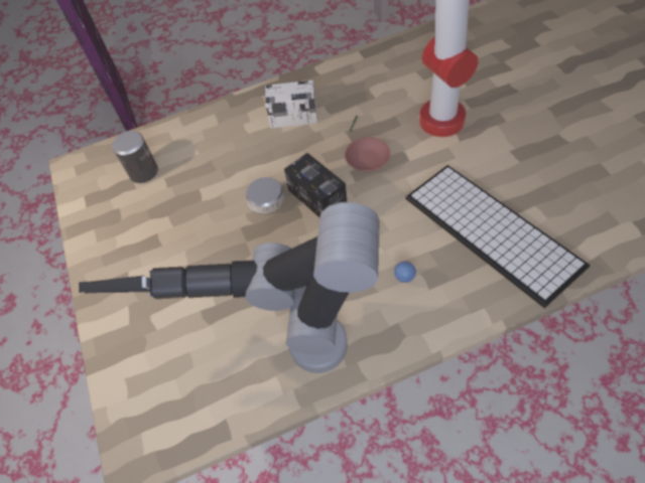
* **the keyboard at <498, 235> range from camera:** 43.1 inches
* **nearest pick (the can at <264, 195>, the spot at <293, 265>):** The spot at <293, 265>
* **the ball at <404, 272> camera distance:** 41.0 inches
* **the box at <314, 184> camera range:** 44.6 inches
* **depth of the spot at <571, 117>:** 50.3 inches
* **which farther the spot at <163, 65> vs the spot at <526, 234>:** The spot at <163, 65>
* **est. distance the ball at <404, 272> to the keyboard at <498, 235>:** 8.4 inches
